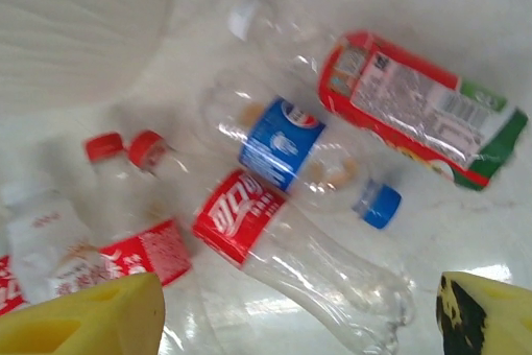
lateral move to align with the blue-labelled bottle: Left by 0.009 m
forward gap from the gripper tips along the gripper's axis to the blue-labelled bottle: 0.175 m
